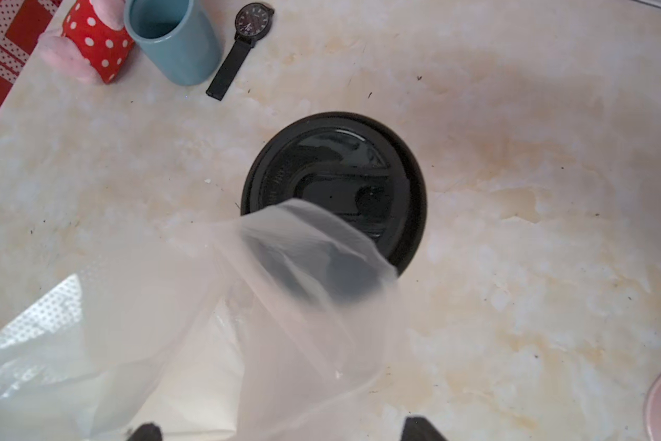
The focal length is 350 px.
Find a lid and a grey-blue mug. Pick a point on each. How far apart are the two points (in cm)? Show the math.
Lid: at (336, 161), depth ≈ 16.0 cm
Grey-blue mug: at (179, 53), depth ≈ 35.5 cm
Difference in the image plane ≈ 19.4 cm
Depth difference = 35.5 - 16.0 = 19.5 cm
Straight-line distance = √(difference in the image plane² + depth difference²) = √(19.4² + 19.5²) = 27.5 cm
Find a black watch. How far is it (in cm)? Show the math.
Position in the image: (252, 23)
Edge pixels: (215, 98), (262, 3)
Span in pixels = √((262 - 215)² + (98 - 3)²) = 106 px
Real span ≈ 11.1 cm
Depth = focal length · real span / span in pixels = 350 · 11.1 / 106 = 36.7 cm
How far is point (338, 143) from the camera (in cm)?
16.2
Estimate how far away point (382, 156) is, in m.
0.155
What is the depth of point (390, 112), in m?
0.346
